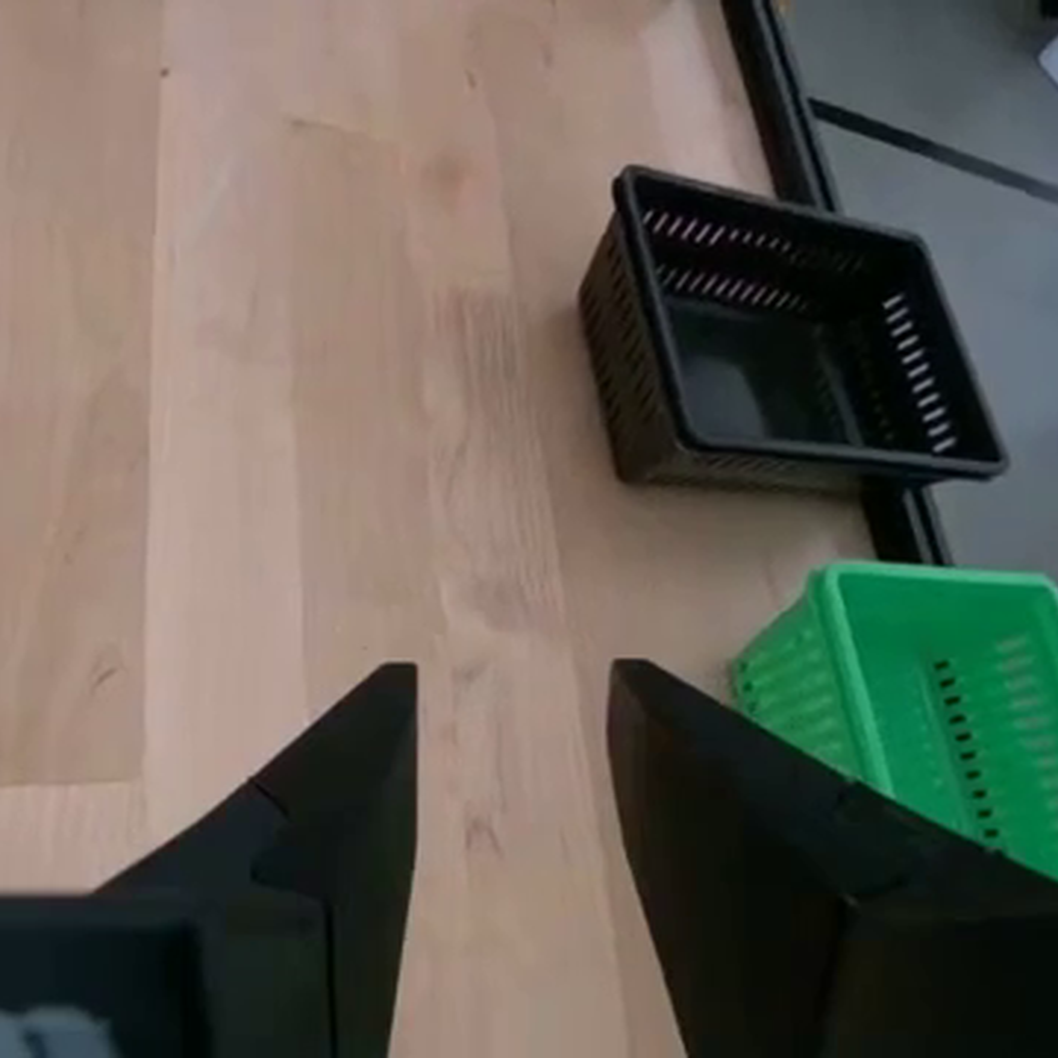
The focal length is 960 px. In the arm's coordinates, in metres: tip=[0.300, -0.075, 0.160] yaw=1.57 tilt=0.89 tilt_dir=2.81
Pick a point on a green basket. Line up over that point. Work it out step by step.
Green basket: pixel (921, 677)
Going straight down, the gripper lands at: (213, 873)
Offset right in the image ≈ 0.259 m
Offset up in the image ≈ 0.083 m
Image right, in the arm's axes = (cos(yaw), sin(yaw)) = (cos(1.57), sin(1.57)) = (0.001, 1.000)
Image up, in the arm's axes = (-sin(yaw), cos(yaw)) = (-1.000, 0.001)
Move = offset right * image right + offset up * image up = 0.259 * (0.001, 1.000) + 0.083 * (-1.000, 0.001) = (-0.083, 0.259) m
Target = tip + move = (0.300, -0.075) + (-0.083, 0.259) = (0.217, 0.184) m
Length of the move = sqrt((-0.083)^2 + 0.259^2) = 0.272 m
Lined up before the move (within 0.02 m)? 0.272 >= 0.02, so no
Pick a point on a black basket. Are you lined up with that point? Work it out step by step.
Black basket: pixel (783, 371)
Going straight down, the gripper lands at: (213, 873)
Offset right in the image ≈ 0.223 m
Offset up in the image ≈ 0.217 m
Image right, in the arm's axes = (cos(yaw), sin(yaw)) = (cos(1.57), sin(1.57)) = (0.001, 1.000)
Image up, in the arm's axes = (-sin(yaw), cos(yaw)) = (-1.000, 0.001)
Move = offset right * image right + offset up * image up = 0.223 * (0.001, 1.000) + 0.217 * (-1.000, 0.001) = (-0.217, 0.223) m
Target = tip + move = (0.300, -0.075) + (-0.217, 0.223) = (0.083, 0.148) m
Length of the move = sqrt((-0.217)^2 + 0.223^2) = 0.311 m
Lined up (within 0.02 m)? 0.311 >= 0.02, so no
